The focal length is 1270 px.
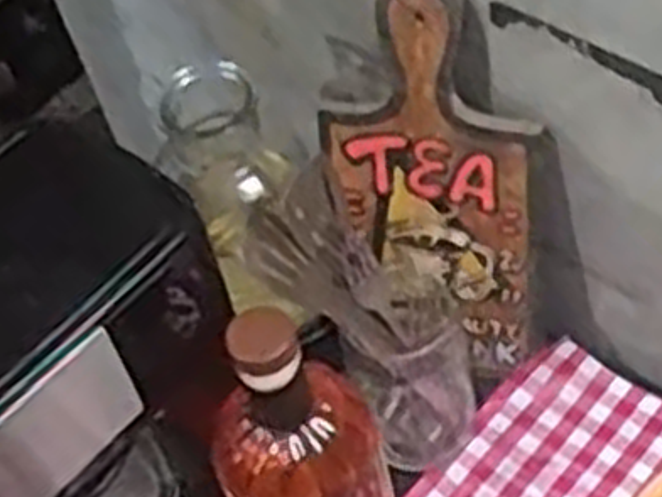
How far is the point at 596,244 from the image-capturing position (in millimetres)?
822

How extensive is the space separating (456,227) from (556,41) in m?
0.15

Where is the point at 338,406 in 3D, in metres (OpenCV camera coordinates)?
(0.005, 0.089, 0.717)

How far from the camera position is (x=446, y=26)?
740mm

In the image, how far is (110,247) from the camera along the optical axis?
661 millimetres

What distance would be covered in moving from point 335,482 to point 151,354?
0.12 m

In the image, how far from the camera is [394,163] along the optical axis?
806 mm

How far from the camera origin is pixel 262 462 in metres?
0.70

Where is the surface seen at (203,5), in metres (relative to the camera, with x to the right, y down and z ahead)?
(-0.098, -0.189, 1.009)

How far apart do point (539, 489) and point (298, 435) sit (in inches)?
8.18

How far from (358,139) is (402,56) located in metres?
0.07

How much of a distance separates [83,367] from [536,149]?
29.4cm

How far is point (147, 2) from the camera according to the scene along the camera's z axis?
1.06 metres

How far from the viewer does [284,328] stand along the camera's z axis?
25.14 inches

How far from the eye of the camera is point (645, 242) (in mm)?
770

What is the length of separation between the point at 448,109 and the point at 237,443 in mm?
237

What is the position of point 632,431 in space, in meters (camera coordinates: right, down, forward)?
(0.201, 0.123, 0.835)

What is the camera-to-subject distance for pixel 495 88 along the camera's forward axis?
2.472 ft
